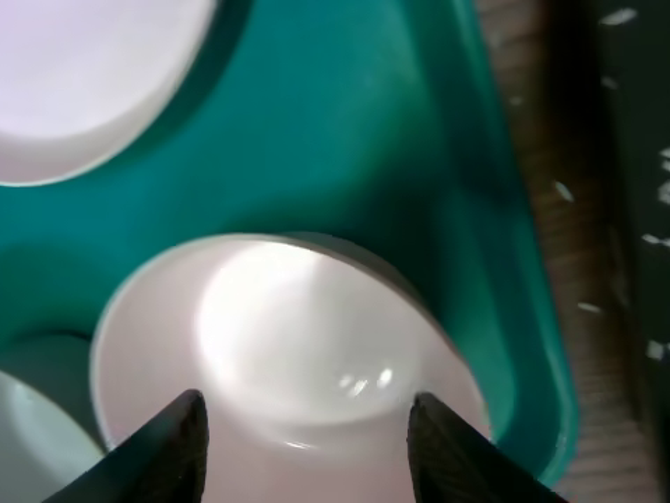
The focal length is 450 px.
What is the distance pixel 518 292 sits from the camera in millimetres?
146

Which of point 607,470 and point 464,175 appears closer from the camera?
point 464,175

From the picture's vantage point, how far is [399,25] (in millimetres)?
136

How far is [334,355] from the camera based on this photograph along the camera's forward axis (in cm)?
16.8

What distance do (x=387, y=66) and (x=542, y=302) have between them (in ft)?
0.28

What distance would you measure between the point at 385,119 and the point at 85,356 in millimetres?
151

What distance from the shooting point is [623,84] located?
0.421ft

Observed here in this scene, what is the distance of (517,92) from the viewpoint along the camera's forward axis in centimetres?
13.5

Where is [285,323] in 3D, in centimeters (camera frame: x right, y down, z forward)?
(-1.9, 2.7, 16.8)

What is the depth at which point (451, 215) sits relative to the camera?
0.15 meters

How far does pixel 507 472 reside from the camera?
0.207 ft

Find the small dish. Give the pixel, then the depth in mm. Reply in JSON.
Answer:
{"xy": [282, 329], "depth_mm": 169}

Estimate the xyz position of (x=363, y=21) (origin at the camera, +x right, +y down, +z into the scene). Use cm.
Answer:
(0.9, -7.0, 13.8)

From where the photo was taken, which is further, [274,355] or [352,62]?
[274,355]

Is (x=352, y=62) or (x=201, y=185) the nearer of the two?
(x=352, y=62)

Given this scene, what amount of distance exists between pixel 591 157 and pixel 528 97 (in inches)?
1.00

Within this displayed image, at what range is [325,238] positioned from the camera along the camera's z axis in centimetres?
15.6

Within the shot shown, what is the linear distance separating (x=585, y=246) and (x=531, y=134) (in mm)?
39
